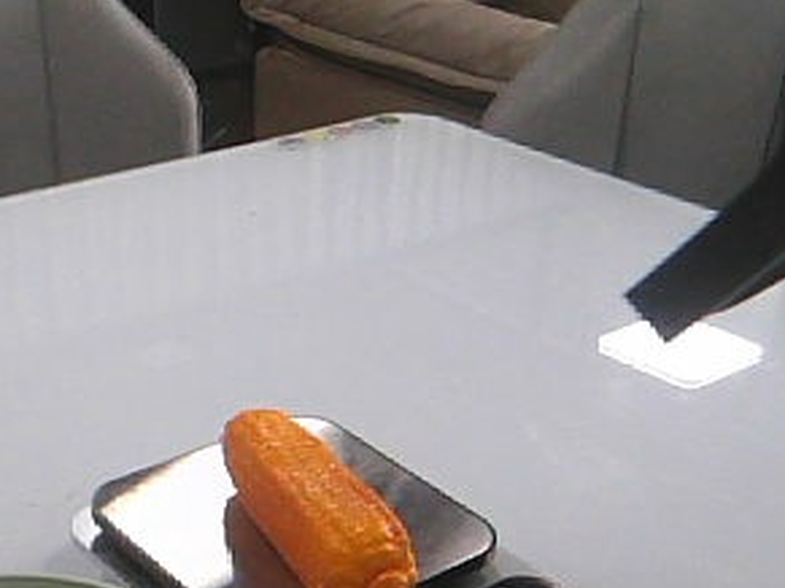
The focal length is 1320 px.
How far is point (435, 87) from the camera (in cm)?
187.1
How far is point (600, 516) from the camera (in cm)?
65.3
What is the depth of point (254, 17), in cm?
212.6
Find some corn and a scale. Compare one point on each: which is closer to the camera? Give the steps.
Corn: pixel (333, 527), depth ≈ 50.5 cm
Scale: pixel (176, 532), depth ≈ 56.4 cm
Compare the depths: 50.5 < 56.4
Closer to the camera: corn
